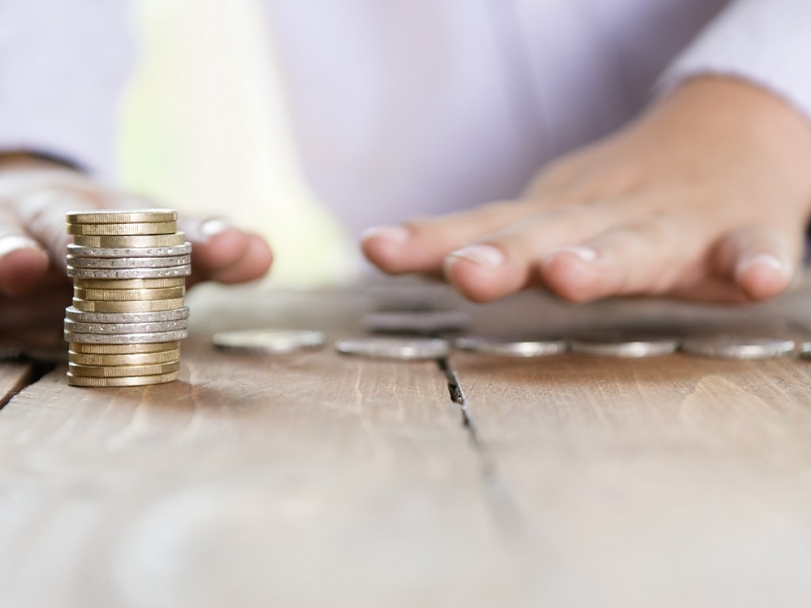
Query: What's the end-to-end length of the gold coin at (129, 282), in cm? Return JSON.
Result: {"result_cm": 2}
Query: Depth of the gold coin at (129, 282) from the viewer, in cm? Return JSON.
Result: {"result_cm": 39}
